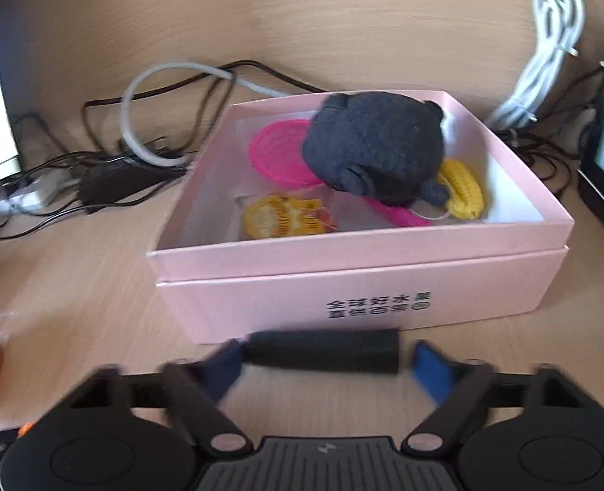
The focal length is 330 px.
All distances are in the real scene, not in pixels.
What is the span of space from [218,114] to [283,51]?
0.093 m

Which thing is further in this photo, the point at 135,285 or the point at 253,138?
the point at 253,138

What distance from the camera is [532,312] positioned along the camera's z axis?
6.20 inches

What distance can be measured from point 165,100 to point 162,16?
9.4cm

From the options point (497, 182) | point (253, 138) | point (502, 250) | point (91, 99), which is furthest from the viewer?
point (91, 99)

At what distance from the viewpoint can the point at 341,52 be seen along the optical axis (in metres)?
0.273

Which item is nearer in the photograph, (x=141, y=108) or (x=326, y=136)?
(x=326, y=136)

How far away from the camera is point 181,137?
1.108 ft

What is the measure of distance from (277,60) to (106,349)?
0.909 feet

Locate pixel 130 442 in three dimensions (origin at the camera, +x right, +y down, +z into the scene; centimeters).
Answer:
(-3.5, 3.7, 5.1)

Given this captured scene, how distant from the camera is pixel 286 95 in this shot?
0.946 ft

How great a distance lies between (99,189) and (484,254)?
32.8cm

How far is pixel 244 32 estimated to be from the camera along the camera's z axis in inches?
10.42

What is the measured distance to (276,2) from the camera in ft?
0.803

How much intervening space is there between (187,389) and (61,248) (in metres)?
0.287

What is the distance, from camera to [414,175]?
6.79 inches

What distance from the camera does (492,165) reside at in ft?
0.624

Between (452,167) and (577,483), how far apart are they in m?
0.219

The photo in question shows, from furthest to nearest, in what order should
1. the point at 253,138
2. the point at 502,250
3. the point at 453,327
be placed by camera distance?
1. the point at 253,138
2. the point at 453,327
3. the point at 502,250

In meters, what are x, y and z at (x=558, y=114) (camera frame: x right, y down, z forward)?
(0.257, -0.142, 0.250)

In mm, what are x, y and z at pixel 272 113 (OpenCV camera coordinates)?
(-26, -111, 267)

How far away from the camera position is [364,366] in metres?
0.143

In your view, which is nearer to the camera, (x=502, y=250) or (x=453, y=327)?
(x=502, y=250)
